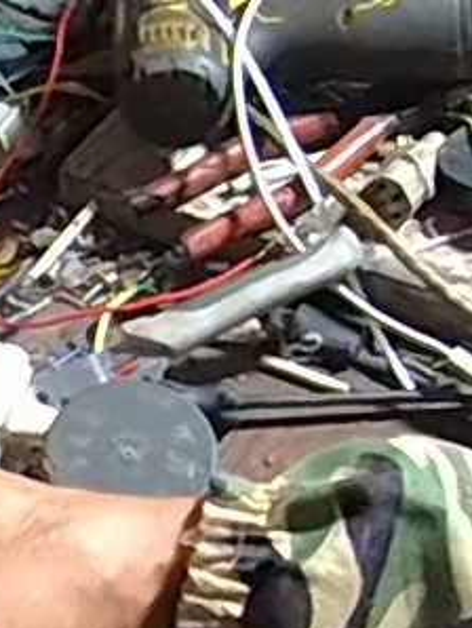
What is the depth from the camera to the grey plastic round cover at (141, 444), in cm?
40.3
